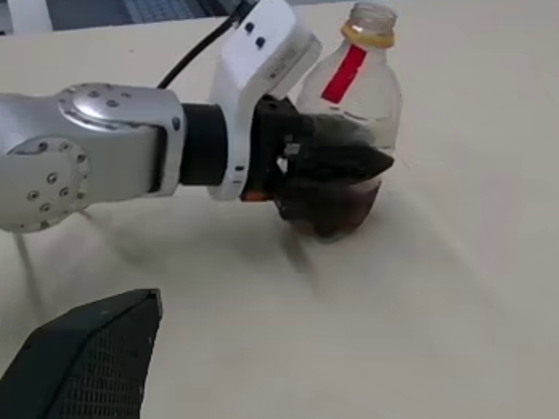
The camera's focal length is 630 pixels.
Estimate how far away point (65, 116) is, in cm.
30.9
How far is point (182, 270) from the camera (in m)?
0.398
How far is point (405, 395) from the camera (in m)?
0.345
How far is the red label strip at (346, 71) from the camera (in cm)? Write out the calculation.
Real size ≈ 3.6 cm
Endpoints: (328, 102), (360, 48)
Size in pixels = √((360 − 328)² + (102 − 48)²) = 63 px
Distance = focal length × real size / size in pixels = 630 × 3.6 / 63 = 36.0 cm
